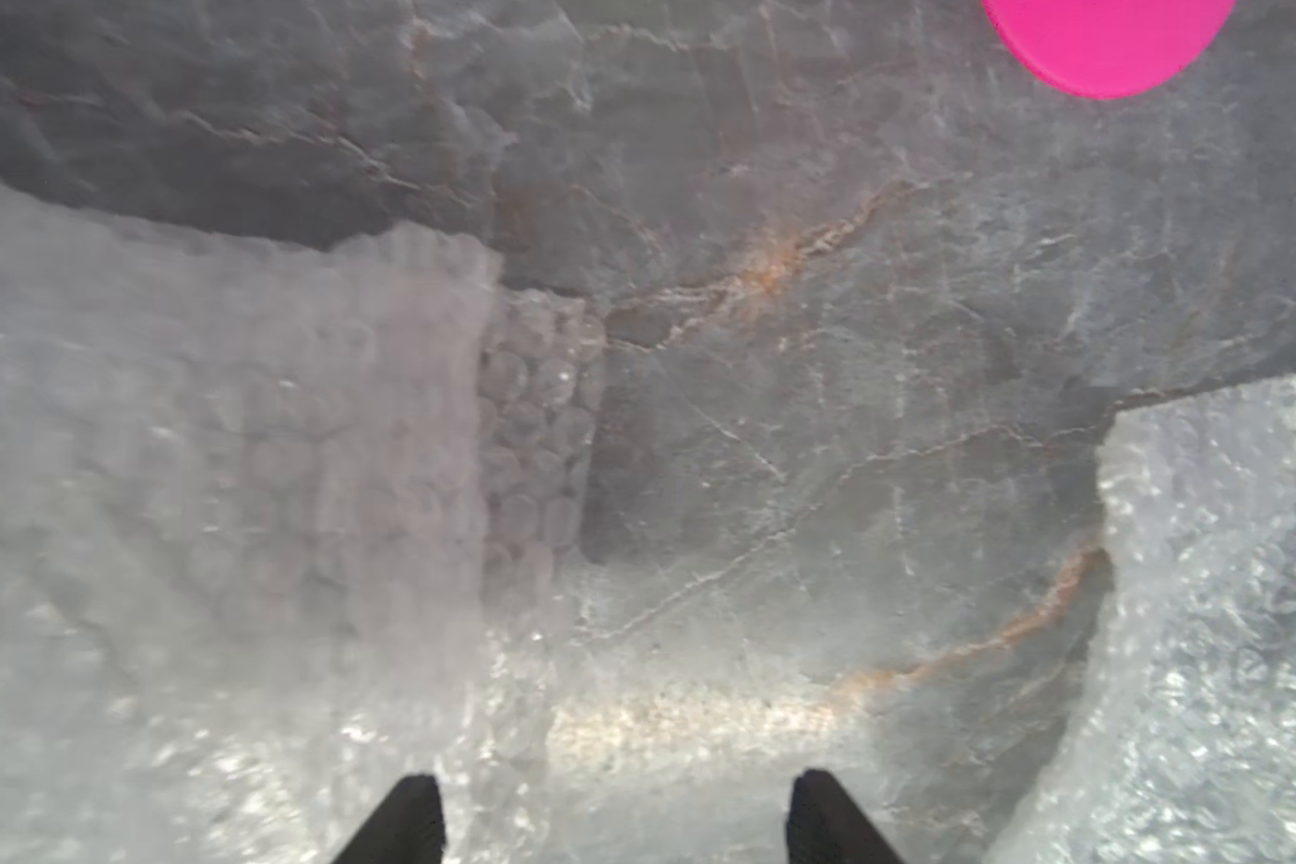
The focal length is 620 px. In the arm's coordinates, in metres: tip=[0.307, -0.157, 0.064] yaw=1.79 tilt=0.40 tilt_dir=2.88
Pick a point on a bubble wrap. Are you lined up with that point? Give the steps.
Bubble wrap: pixel (1237, 856)
Going straight down, the gripper lands at: (559, 665)
Offset right in the image ≈ 0.204 m
Offset up in the image ≈ -0.074 m
Image right, in the arm's axes = (cos(yaw), sin(yaw)) = (cos(1.79), sin(1.79)) = (-0.217, 0.976)
Image up, in the arm's axes = (-sin(yaw), cos(yaw)) = (-0.976, -0.217)
Move = offset right × image right + offset up × image up = 0.204 × (-0.217, 0.976) + (-0.074) × (-0.976, -0.217) = (0.028, 0.215) m
New position = tip + move = (0.307, -0.157) + (0.028, 0.215) = (0.335, 0.058) m
Distance to move = √(0.028² + 0.215²) = 0.217 m
Lined up (within 0.02 m)? 0.217 ≥ 0.02, so no
